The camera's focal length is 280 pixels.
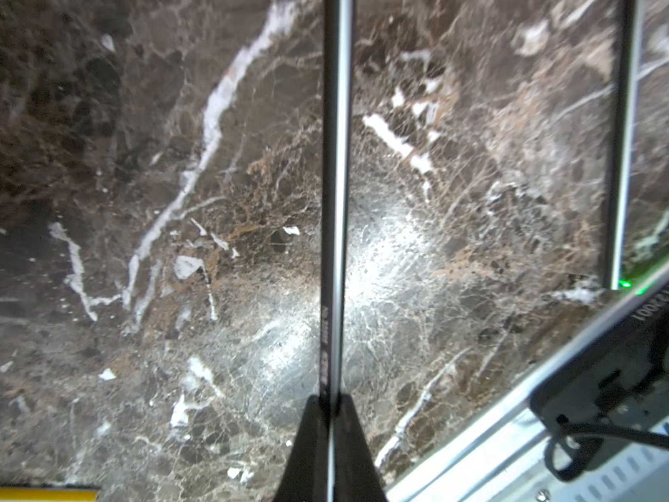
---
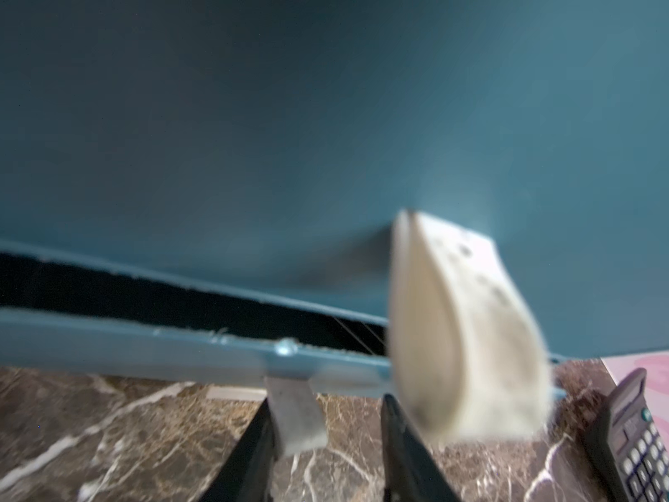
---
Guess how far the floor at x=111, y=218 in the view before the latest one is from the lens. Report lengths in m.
0.127 m.
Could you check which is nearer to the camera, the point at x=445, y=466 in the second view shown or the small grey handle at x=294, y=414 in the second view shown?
The small grey handle at x=294, y=414 in the second view shown.
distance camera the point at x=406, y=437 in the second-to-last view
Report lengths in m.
0.178 m.
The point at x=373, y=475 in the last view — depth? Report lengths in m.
0.201 m.
